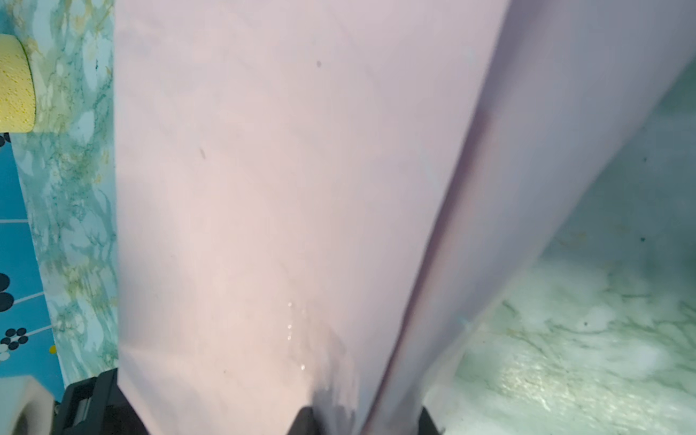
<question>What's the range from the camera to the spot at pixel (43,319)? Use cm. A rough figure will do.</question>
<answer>From the lens, the spot at pixel (43,319) is about 61cm away.</answer>
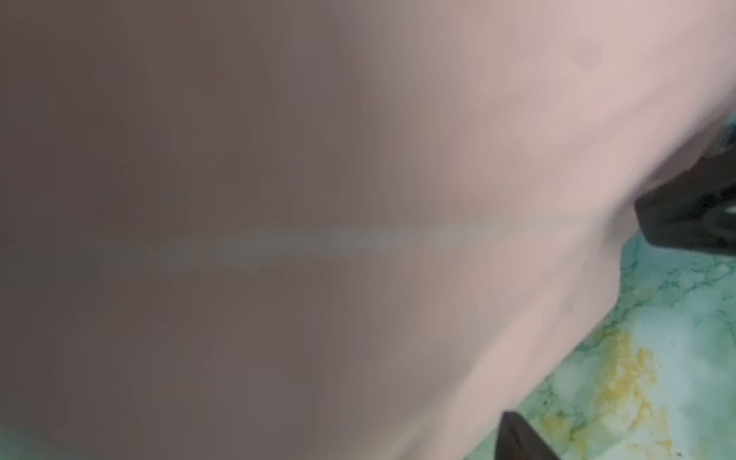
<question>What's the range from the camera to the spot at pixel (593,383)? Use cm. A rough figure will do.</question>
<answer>From the lens, the spot at pixel (593,383) is about 17cm away.</answer>
